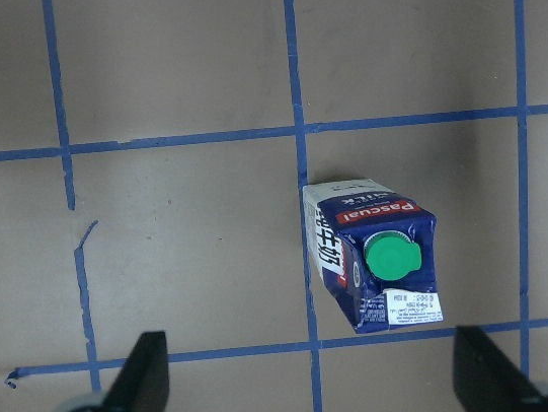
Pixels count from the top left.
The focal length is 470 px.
Along the viewing direction, how far away is the round green cap @ (393, 255) (m)? Answer in JSON.
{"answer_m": 0.312}

Is the round green cap @ (393, 255) left or right of the robot hand? Answer in JSON.
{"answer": "right"}

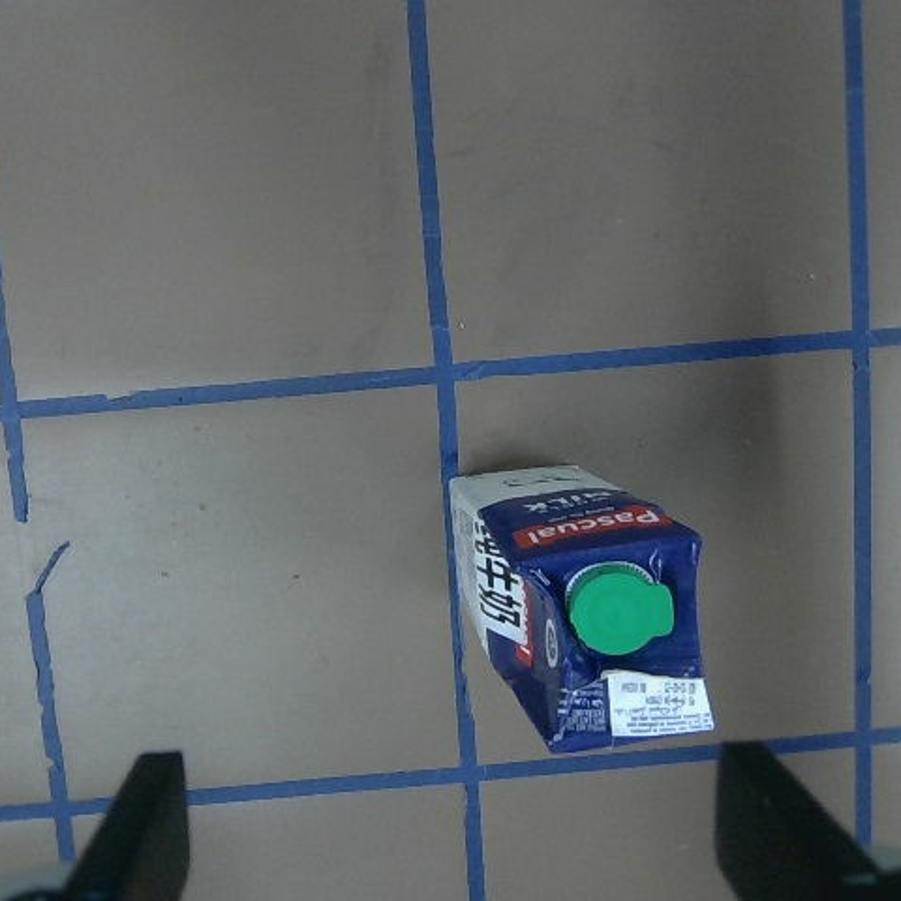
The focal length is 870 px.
Along the viewing direction, how far away is the round green cap @ (622, 609) (m)? Answer in JSON.
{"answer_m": 0.309}

Is the round green cap @ (622, 609) left or right of the robot hand? Answer in JSON.
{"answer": "right"}

